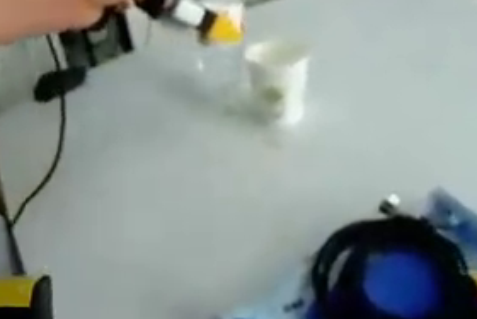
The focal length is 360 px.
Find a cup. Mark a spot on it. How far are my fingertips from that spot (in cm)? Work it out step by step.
Where the fingertips would meet: at (280, 271), depth: about 12.8 cm
Cup: at (275, 82), depth: about 37.8 cm
Ahead = object depth - fingertip depth = 37.8 - 12.8 = 25.0 cm
Right of the fingertips: about 1.5 cm
Down from the fingertips: about -9.8 cm
Straight-line distance = sqrt(ahead^2 + right^2 + down^2) = sqrt(25.0^2 + 1.5^2 + (-9.8)^2) = 26.9 cm
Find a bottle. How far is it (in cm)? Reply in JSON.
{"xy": [218, 57], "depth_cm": 42.7}
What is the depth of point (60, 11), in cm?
28.8
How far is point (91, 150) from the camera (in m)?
0.41
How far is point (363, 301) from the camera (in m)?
0.20
